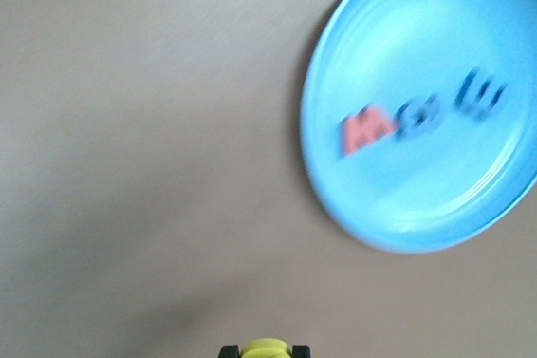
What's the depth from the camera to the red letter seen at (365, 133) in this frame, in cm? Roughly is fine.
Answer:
24 centimetres
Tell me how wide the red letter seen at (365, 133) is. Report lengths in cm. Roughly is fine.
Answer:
2 centimetres
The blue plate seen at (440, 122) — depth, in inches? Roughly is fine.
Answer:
10 inches
